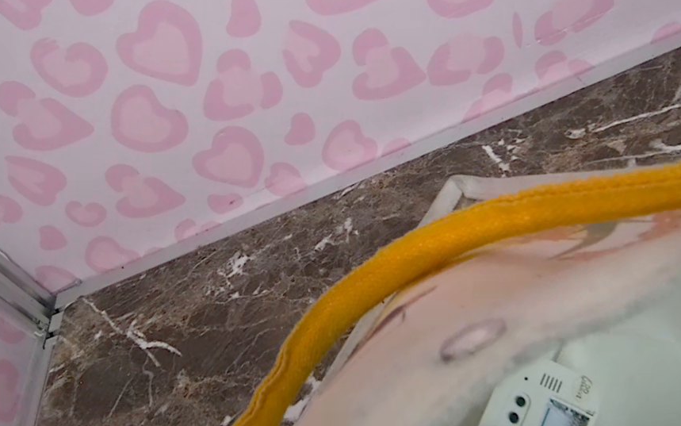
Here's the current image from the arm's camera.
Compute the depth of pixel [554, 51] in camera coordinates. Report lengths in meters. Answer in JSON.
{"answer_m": 0.527}
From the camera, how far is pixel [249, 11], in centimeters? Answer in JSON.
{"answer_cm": 45.2}
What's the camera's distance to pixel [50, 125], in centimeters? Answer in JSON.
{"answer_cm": 49.3}
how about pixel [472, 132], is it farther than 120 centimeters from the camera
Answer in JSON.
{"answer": false}
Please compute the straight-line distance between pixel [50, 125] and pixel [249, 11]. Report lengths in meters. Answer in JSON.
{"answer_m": 0.217}
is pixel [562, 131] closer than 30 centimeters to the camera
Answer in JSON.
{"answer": false}
